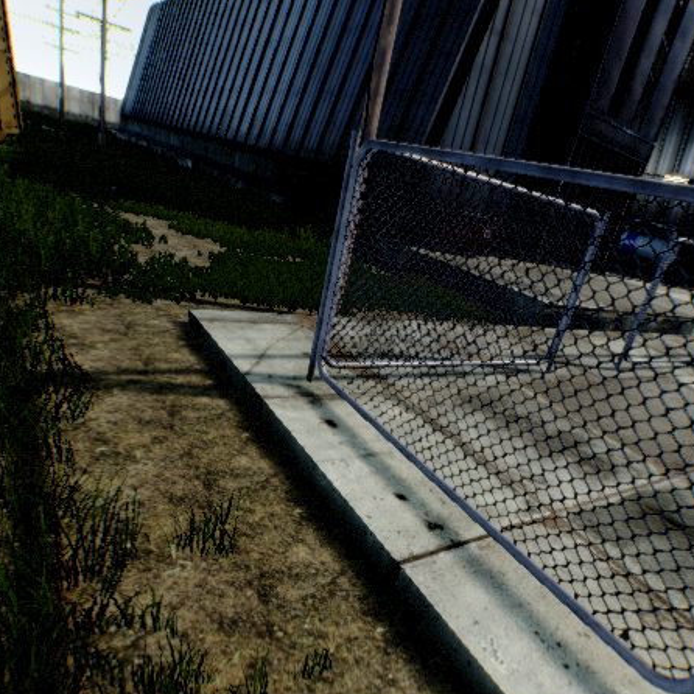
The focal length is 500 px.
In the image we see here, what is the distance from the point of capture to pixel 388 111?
15.5 metres

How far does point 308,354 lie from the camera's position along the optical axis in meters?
5.57

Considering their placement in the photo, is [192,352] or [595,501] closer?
[595,501]

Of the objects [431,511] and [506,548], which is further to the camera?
[431,511]

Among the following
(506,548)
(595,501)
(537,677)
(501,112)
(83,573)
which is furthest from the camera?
(501,112)

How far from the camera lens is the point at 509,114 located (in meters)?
15.2

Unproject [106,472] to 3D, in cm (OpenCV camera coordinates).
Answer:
(-153, 82, 328)

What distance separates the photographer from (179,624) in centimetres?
230

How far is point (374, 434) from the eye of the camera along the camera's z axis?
407 cm

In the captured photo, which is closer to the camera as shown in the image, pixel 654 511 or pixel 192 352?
pixel 654 511

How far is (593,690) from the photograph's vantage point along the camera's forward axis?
2.10m

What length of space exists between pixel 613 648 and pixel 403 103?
1535cm

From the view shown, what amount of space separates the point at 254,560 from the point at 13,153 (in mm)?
16678

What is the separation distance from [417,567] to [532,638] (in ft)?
2.24

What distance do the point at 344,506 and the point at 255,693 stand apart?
1.37m

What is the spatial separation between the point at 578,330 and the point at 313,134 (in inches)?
511

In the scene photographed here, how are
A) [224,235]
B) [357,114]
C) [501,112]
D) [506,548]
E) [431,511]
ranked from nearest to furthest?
[506,548] → [431,511] → [224,235] → [501,112] → [357,114]

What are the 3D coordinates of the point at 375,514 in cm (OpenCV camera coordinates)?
(19, 107, 307)

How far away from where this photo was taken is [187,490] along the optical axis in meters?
3.24

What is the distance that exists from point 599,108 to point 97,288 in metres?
17.0

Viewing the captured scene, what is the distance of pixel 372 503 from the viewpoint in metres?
3.17

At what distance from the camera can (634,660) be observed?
6.83 ft

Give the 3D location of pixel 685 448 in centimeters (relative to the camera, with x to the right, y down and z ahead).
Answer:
(376, 114, 515)
